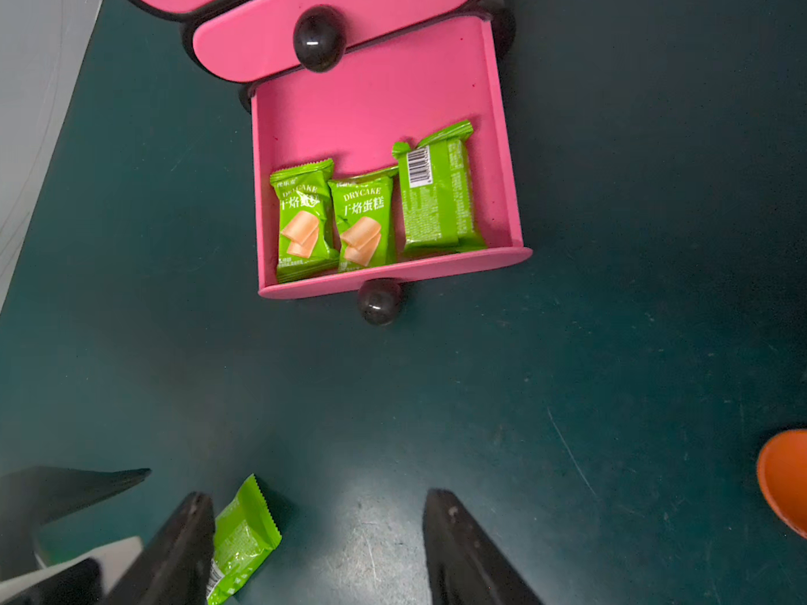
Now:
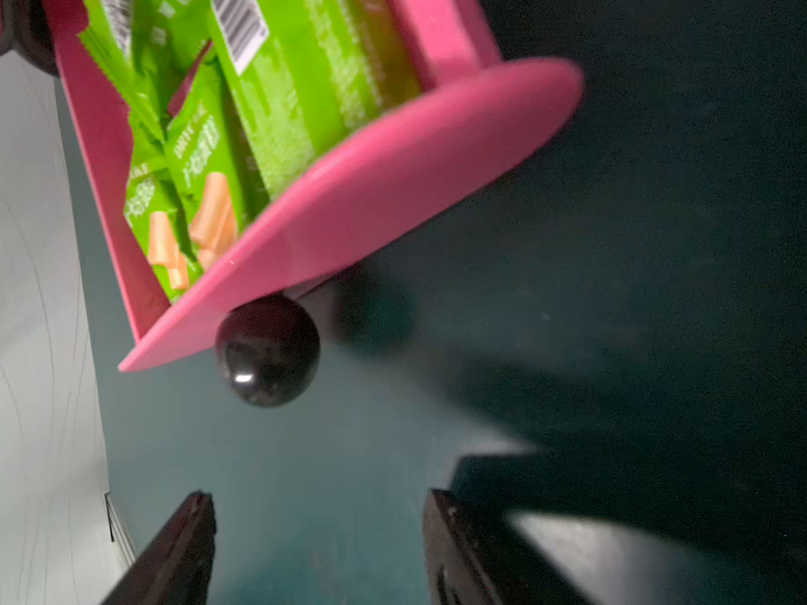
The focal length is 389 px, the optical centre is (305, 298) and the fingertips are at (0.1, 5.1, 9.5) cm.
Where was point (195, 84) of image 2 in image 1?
[379, 179]
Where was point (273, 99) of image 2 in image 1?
[424, 204]
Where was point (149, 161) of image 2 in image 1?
[317, 186]
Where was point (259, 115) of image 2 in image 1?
[414, 206]
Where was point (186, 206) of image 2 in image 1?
[338, 221]
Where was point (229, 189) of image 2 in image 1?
[379, 229]
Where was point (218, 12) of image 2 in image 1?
[409, 161]
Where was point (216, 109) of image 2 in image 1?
[387, 195]
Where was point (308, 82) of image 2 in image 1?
[445, 209]
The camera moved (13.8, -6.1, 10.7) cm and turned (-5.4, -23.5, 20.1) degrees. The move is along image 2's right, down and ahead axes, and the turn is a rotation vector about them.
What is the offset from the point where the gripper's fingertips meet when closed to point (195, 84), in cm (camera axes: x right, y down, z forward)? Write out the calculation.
Same point in image 1: (379, 179)
Lens distortion: small
With the camera's turn undone = (379, 179) rotated by (5.4, 23.5, -20.1) degrees = (506, 61)
Parallax in x = 506 - 195 = 311 px
Pixels from centre = 506 - 305 = 201 px
Depth = (focal length * move right - pixels from centre * move ahead) / parallax = (389 * 13.8 - 201 * 10.7) / 311 = (5368.2 - 2150.7) / 311 = 3217.5 / 311 = 10.3 cm
Right of the camera: about -3.0 cm
Down from the camera: about -5.3 cm
From the fingertips = (right, down, depth) - fingertips = (-3.0, -5.3, 10.3) - (0.1, 5.1, 9.5) = (-3.1, -10.4, 0.8) cm
Between the fingers? no
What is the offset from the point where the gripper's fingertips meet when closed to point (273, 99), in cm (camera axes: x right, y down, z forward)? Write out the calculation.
Same point in image 1: (424, 204)
Lens distortion: small
With the camera's turn undone = (424, 204) rotated by (5.4, 23.5, -20.1) degrees = (578, 59)
Parallax in x = 578 - 273 = 305 px
Pixels from centre = 578 - 305 = 273 px
Depth = (focal length * move right - pixels from centre * move ahead) / parallax = (389 * 13.8 - 273 * 10.7) / 305 = (5368.2 - 2921.1) / 305 = 2447.1 / 305 = 8.0 cm
Right of the camera: about -0.7 cm
Down from the camera: about -3.8 cm
From the fingertips = (right, down, depth) - fingertips = (-0.7, -3.8, 8.0) - (0.1, 5.1, 9.5) = (-0.8, -8.9, -1.5) cm
Between the fingers? no
